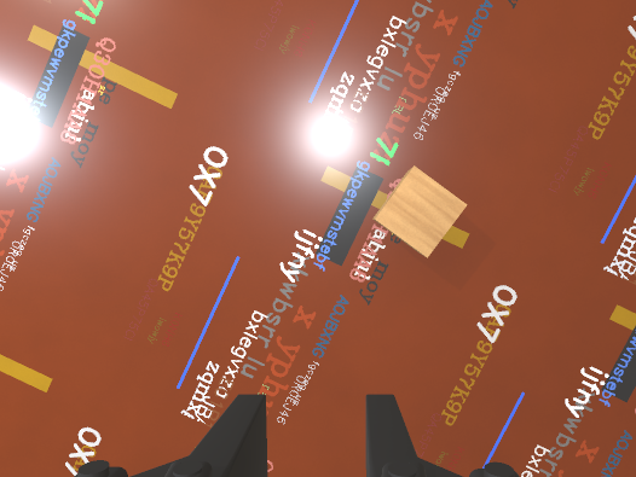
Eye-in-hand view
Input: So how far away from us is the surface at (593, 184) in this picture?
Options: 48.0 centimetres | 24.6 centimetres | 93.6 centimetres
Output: 24.6 centimetres
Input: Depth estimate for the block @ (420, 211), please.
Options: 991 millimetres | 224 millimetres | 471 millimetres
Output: 224 millimetres
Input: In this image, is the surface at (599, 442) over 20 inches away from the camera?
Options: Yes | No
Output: No
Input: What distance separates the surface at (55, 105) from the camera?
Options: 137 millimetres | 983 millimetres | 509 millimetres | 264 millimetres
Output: 264 millimetres
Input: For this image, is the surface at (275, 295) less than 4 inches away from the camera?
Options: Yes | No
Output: No
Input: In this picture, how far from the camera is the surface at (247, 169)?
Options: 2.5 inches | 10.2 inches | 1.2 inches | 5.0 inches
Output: 10.2 inches
